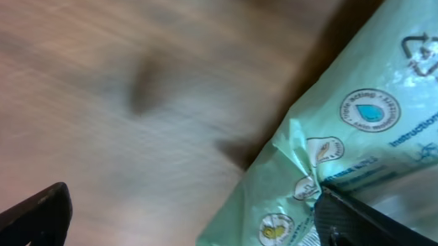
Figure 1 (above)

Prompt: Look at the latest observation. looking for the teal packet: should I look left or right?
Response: right

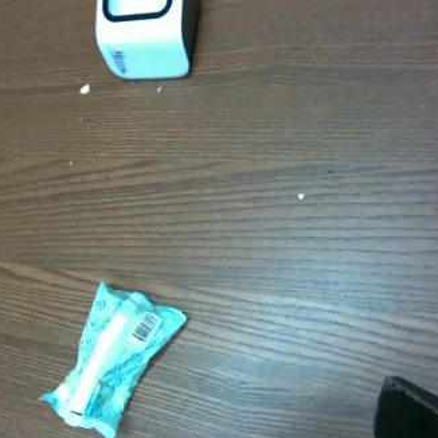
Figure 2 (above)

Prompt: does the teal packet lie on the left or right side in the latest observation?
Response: left

